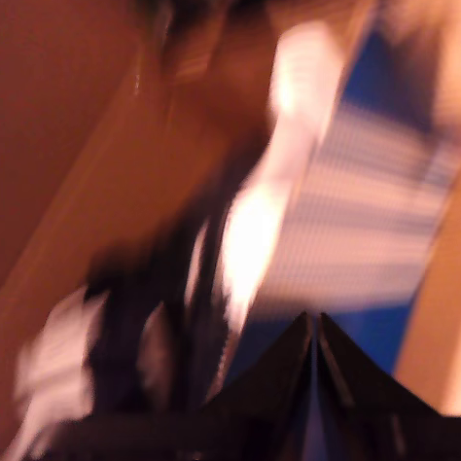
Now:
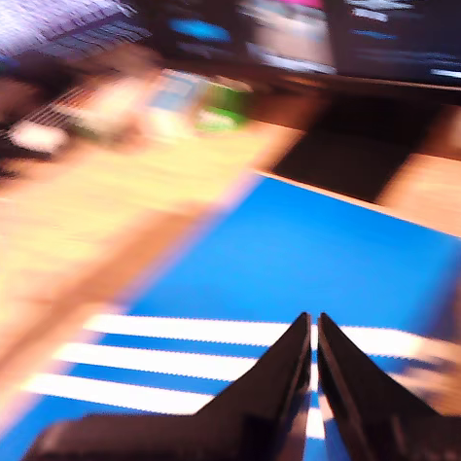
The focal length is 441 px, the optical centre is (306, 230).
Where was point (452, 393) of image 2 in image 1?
[449, 260]
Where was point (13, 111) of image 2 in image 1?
out of view
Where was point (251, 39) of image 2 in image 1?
out of view
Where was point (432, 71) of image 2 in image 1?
out of view
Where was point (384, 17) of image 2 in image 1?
out of view
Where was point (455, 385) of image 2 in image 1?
[450, 251]
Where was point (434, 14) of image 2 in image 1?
out of view
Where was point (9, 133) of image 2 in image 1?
out of view
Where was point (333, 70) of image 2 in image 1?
out of view
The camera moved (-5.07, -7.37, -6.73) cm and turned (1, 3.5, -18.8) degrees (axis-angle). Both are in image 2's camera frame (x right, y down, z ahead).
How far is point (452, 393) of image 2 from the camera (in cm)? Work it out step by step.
Match in image 1: (449, 260)
Lens distortion: small
Corrected for the turn = (449, 260) rotated by (-1, -3.5, 18.8) degrees = (402, 307)
Shift in y = 307 - 393 = -86 px
Pixels from centre = 307 - 230 = 77 px
Depth = (focal length * move down - pixels from centre * move ahead) / shift = (441 * (-7.37) - 77 * (-6.73)) / (-86) = (-3250.17 - (-518.21)) / (-86) = -2731.96 / (-86) = 31.8 cm
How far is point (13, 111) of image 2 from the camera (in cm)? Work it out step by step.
Match in image 1: out of view, so can't triangulate
Depth by eye ≈ 80.3 cm
